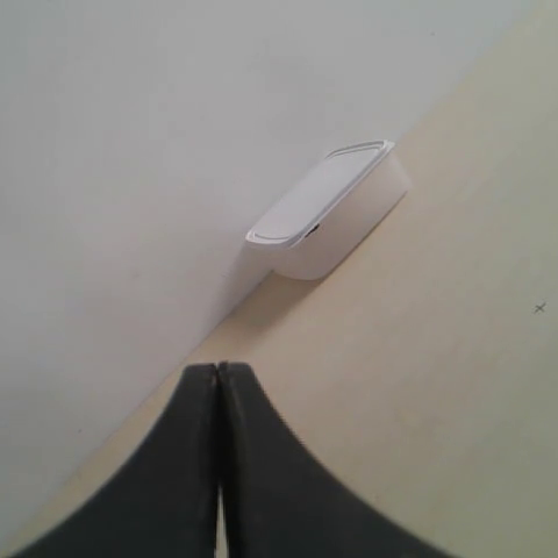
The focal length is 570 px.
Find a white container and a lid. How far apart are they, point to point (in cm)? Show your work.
White container: at (347, 194), depth ≈ 62.9 cm
Lid: at (310, 200), depth ≈ 66.8 cm
Difference across the image ≈ 3.3 cm
Depth difference = 66.8 - 62.9 = 3.9 cm
Total distance = √(difference across the image² + depth difference²) = √(3.3² + 3.9²) = 5.1 cm
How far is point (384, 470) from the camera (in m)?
0.377
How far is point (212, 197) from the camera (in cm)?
71.2
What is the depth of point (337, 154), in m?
0.745
